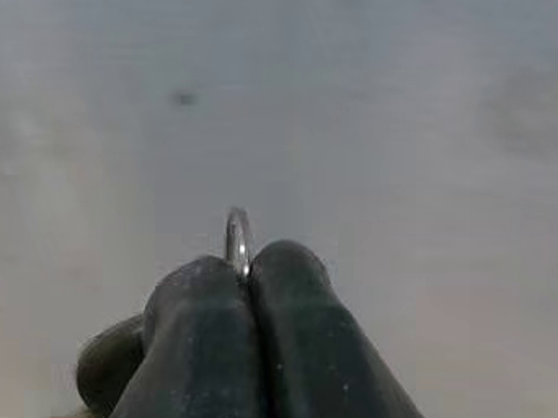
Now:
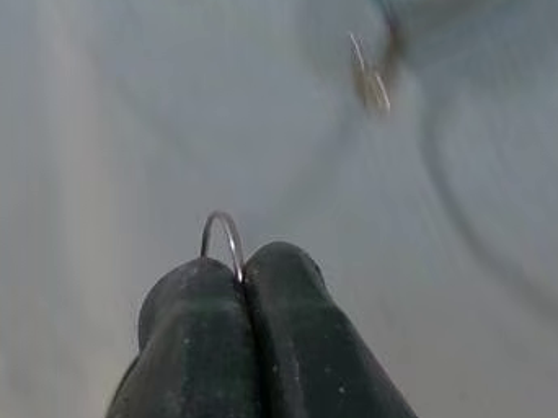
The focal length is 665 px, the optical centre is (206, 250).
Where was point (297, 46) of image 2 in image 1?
out of view
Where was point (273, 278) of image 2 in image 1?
on the gripper
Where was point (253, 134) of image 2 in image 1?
out of view
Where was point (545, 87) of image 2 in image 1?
out of view
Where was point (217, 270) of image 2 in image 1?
on the gripper
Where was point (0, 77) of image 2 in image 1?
out of view
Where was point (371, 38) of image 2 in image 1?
out of view
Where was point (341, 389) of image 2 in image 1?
on the gripper
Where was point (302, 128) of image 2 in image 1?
out of view
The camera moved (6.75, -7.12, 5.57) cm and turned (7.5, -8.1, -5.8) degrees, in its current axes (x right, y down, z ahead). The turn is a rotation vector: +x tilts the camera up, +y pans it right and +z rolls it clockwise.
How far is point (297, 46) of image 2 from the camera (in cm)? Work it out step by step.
In image 1: out of view, so can't triangulate
Depth ~ 15.5 cm
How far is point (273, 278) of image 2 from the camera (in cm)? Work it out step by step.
In image 1: it moves with the camera, so can't triangulate
Depth ~ 8.5 cm
